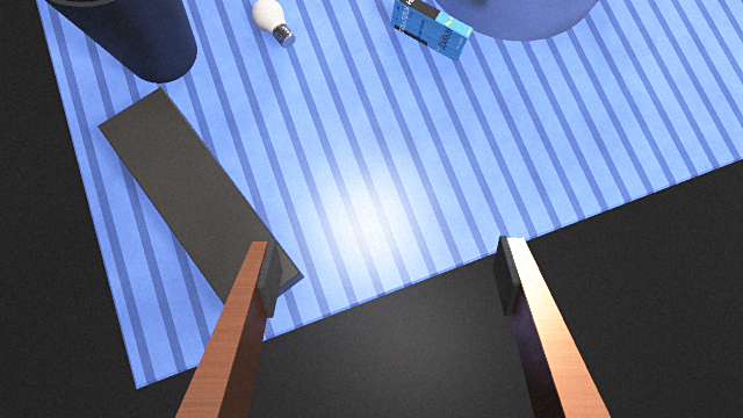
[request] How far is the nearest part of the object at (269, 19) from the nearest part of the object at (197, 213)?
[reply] 9.1 centimeters
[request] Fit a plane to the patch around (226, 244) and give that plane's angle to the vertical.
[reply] 90°
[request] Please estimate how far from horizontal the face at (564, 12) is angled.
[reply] 90°
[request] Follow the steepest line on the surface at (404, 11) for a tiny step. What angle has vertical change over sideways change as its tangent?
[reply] 89°
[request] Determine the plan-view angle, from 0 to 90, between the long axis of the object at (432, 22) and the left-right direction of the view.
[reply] 30°
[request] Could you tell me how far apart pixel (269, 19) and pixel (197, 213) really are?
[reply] 16.8 centimeters
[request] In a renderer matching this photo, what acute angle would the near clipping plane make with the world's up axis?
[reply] 77°
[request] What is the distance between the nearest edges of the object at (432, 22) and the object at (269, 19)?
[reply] 8.2 centimeters
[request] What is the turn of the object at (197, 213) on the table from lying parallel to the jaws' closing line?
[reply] 53°
